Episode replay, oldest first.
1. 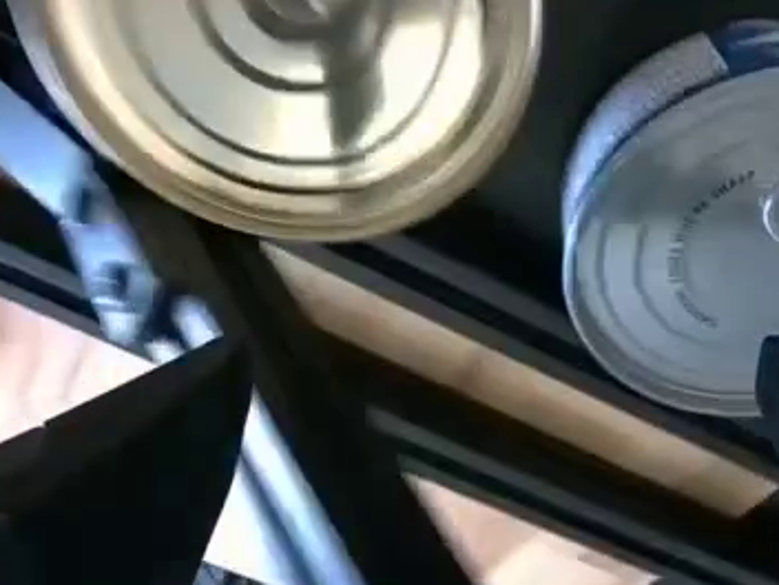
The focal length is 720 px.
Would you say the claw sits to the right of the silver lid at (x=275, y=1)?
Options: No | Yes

Yes

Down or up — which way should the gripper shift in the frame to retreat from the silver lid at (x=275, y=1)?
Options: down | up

down

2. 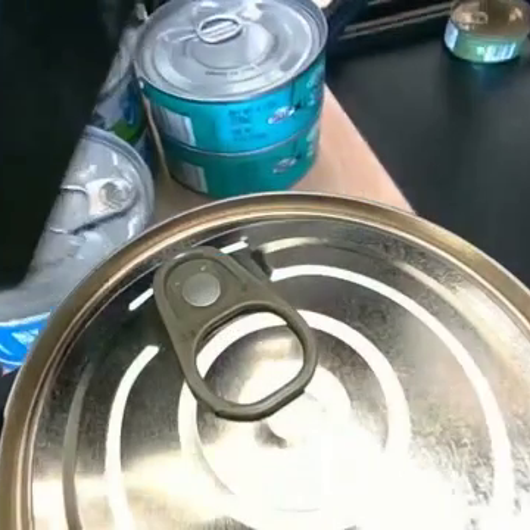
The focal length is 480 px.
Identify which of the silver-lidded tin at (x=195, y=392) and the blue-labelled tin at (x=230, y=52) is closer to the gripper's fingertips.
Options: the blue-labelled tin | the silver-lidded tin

the silver-lidded tin

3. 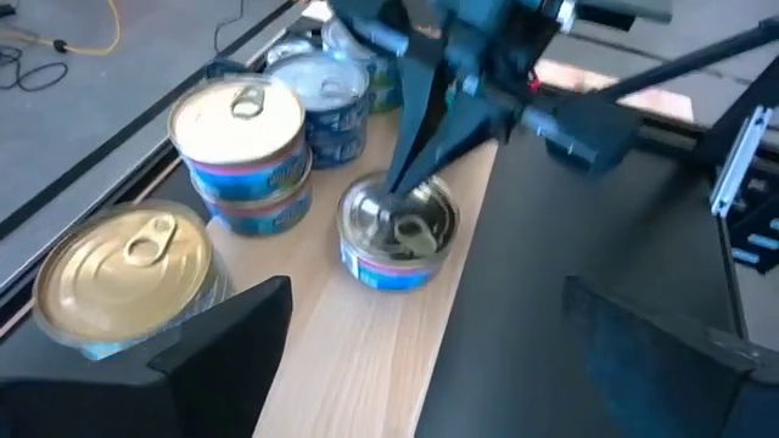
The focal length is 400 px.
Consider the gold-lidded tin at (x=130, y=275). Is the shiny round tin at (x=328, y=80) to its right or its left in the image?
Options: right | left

right

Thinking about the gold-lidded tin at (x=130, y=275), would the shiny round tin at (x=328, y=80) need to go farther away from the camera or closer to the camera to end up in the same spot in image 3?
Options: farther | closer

closer

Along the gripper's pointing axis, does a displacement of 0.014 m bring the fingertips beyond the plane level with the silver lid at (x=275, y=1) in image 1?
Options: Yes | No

No

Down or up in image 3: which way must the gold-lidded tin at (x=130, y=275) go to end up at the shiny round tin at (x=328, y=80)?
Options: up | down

up

